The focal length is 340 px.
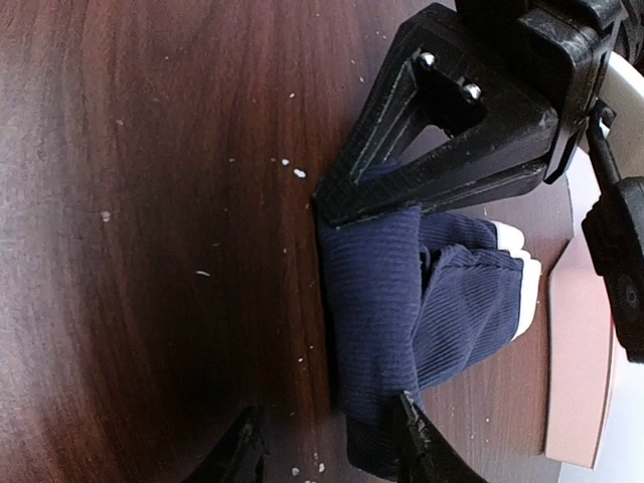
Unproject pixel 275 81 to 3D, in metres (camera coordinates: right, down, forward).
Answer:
(-0.020, -0.061, 0.121)

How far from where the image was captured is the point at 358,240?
0.364ft

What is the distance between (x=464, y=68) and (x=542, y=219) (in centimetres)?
32.4

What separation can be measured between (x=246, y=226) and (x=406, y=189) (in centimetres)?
5.2

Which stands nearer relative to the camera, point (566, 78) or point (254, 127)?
point (566, 78)

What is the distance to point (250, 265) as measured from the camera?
10.9cm

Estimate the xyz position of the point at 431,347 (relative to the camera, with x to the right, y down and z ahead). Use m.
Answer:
(0.048, 0.050, 0.146)

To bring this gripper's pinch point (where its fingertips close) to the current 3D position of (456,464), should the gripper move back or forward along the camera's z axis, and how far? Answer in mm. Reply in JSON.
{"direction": "back", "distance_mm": 34}

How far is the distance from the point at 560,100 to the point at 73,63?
0.14 m

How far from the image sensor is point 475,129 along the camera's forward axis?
88 mm

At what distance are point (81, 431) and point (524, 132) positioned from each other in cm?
14.9

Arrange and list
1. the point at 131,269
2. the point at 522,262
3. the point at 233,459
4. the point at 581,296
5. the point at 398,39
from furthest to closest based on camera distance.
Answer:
the point at 581,296 → the point at 522,262 → the point at 398,39 → the point at 131,269 → the point at 233,459

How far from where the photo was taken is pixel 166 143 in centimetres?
9.3

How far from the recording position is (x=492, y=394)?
0.731ft

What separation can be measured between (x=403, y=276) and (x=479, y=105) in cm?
5.9

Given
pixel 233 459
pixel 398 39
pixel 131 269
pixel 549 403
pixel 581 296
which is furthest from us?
pixel 549 403

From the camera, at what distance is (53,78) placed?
0.07 metres

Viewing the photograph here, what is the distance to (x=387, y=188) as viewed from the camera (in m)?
0.10

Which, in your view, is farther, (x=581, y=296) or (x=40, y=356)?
(x=581, y=296)

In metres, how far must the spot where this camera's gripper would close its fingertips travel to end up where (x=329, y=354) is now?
0.04

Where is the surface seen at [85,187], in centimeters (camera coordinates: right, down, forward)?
(-6.7, -1.4, 7.7)

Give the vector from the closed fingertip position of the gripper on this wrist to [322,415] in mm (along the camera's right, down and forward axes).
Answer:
(-3, 14, 29)

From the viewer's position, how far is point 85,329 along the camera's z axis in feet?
0.24

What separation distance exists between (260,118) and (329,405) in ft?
0.37

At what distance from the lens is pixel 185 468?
0.09m

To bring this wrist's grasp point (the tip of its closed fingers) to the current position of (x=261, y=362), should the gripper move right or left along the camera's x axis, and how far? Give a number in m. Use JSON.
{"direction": "left", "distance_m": 0.024}

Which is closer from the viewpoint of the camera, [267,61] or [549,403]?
[267,61]
